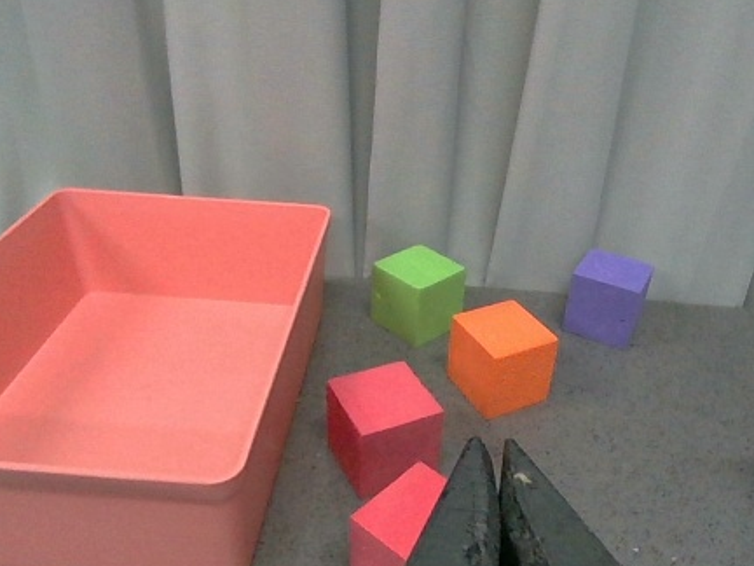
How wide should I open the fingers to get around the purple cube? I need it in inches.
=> 2.5 inches
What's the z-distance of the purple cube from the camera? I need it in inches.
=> 24.1 inches
